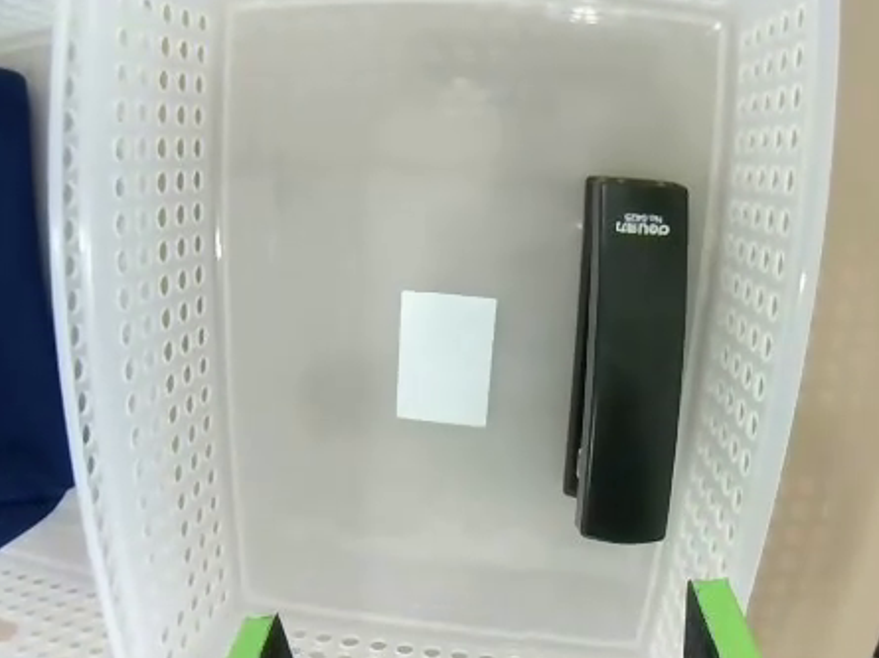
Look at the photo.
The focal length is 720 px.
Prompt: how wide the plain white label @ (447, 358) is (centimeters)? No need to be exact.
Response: 3 cm

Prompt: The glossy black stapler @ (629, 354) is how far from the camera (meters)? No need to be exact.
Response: 0.22 m

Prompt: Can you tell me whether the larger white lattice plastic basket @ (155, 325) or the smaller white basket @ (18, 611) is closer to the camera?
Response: the larger white lattice plastic basket

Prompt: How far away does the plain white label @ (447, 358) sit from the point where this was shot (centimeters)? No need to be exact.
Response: 27 cm

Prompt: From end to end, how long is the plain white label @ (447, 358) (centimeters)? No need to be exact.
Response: 5 cm

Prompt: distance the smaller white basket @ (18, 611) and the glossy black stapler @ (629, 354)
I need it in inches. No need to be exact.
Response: 12 in

